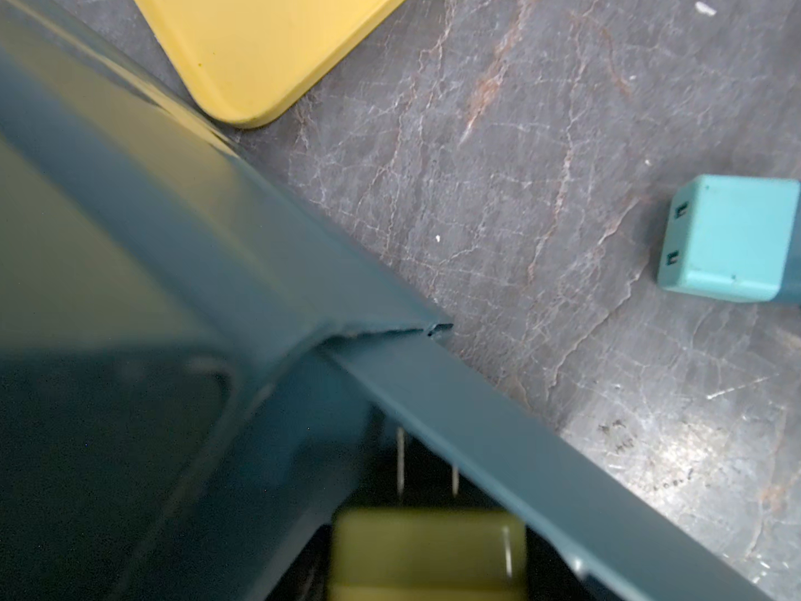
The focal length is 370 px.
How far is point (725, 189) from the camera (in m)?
0.137
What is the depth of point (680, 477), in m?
0.165
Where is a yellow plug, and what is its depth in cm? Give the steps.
Position in the image: (427, 563)
Endpoints: (327, 582), (526, 582)
Size in pixels = 526 - 327 = 199 px
Real size: about 4.0 cm
Distance = focal length * real size / size in pixels = 370 * 4.0 / 199 = 7.4 cm
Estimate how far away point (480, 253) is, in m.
0.178
